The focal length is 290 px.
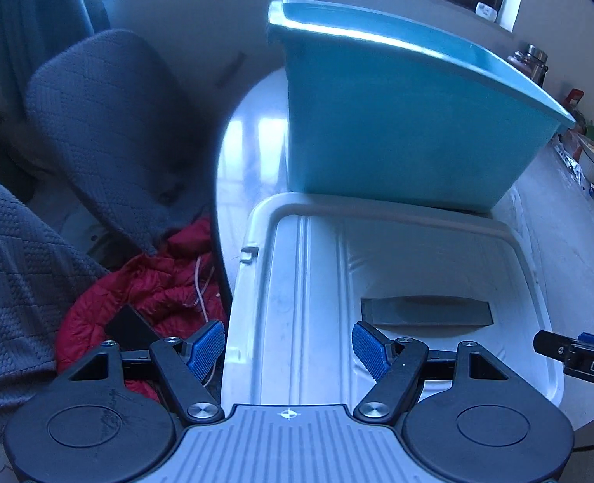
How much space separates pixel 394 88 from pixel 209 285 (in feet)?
1.417

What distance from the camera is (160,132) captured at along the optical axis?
2.201ft

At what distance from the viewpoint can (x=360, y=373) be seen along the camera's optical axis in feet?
0.635

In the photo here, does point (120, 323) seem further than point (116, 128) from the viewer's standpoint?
No

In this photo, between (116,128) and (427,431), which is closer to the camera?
(427,431)

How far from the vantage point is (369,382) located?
19.0cm

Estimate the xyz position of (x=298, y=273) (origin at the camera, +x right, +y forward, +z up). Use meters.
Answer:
(0.001, 0.238, -0.026)

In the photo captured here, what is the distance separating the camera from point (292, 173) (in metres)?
0.279

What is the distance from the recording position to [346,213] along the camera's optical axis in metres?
0.280

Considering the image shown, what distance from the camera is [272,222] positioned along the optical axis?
26.2cm

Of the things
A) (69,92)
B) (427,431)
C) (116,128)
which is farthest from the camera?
(116,128)

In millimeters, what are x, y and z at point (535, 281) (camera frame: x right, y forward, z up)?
(264, 247, -40)

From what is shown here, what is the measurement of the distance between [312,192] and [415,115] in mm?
127

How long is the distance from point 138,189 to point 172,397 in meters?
0.654

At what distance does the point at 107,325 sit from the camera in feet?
1.411

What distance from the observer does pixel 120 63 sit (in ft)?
1.681

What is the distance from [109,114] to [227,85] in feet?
1.216

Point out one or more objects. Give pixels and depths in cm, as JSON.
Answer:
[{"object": "teal bin", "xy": [391, 115], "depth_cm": 20.9}, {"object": "chair", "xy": [111, 123], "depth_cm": 52.0}, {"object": "red fabric", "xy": [150, 290], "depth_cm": 47.7}, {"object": "big white plastic lid", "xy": [402, 267], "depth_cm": 25.1}]
